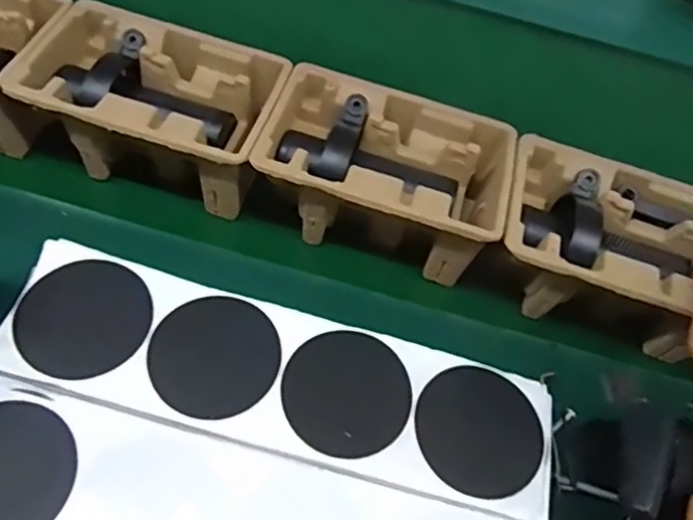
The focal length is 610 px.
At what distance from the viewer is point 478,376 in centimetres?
47.5

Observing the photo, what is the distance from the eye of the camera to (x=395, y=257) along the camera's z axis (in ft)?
2.060

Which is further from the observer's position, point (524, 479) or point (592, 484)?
point (592, 484)

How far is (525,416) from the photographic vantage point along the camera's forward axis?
0.465 m

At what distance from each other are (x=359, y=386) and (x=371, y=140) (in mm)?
246

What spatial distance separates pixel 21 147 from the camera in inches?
23.95

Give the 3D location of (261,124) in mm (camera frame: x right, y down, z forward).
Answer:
(-77, -123, 547)

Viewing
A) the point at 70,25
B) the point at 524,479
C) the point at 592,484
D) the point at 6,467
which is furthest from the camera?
the point at 70,25

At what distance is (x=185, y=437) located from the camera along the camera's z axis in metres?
0.424

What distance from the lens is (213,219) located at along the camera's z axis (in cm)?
62.2

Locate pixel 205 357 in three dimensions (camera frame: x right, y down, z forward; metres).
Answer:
(-0.104, 0.071, 0.451)

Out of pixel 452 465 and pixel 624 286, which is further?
pixel 624 286

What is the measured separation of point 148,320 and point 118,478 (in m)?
0.111

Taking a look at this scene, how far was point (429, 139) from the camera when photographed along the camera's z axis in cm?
60.3

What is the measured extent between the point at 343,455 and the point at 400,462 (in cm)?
4.0

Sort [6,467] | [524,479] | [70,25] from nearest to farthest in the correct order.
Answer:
[6,467] → [524,479] → [70,25]

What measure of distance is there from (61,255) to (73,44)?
243mm

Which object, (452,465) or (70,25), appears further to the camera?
(70,25)

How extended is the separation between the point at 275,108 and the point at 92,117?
16.0 centimetres

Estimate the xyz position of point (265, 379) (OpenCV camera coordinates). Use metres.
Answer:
(-0.059, 0.087, 0.447)

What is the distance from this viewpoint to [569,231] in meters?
0.534

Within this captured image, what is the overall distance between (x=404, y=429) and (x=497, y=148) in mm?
299

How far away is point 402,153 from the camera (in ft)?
1.980
